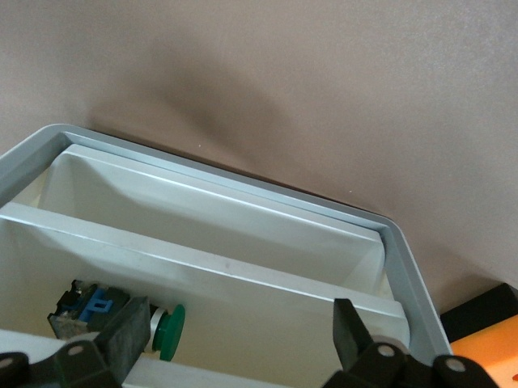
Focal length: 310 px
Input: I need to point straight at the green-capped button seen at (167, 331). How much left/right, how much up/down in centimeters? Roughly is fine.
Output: left 5, down 3
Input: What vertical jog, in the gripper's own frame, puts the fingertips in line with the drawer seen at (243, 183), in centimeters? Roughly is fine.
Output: up 7
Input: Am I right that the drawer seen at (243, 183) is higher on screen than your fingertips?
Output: yes
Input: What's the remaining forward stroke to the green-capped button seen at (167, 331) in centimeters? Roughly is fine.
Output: 3
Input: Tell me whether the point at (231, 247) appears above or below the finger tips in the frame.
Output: above
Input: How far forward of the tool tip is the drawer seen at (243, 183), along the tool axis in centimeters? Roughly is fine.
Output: 8
